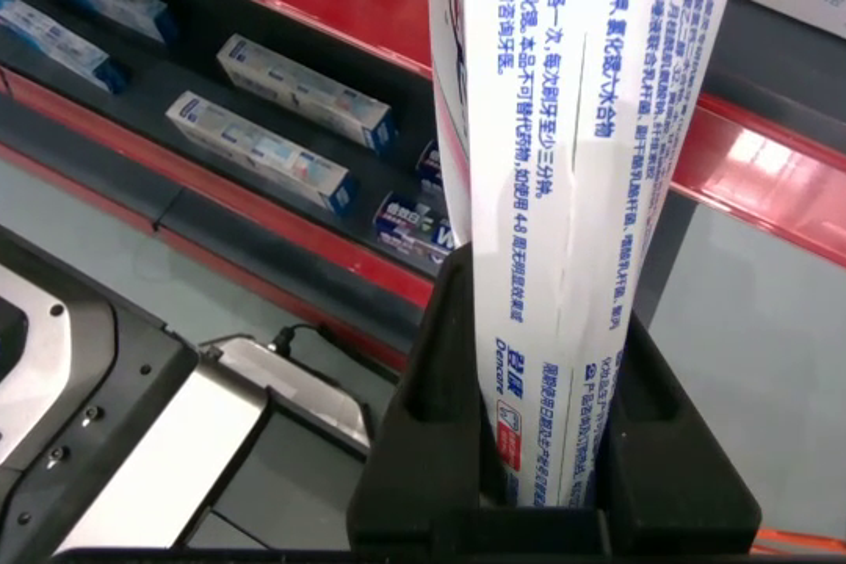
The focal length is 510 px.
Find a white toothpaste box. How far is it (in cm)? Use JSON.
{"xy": [262, 151], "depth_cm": 60.4}
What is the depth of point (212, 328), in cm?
121.8
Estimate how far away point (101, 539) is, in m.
0.24
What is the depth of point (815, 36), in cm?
19.7
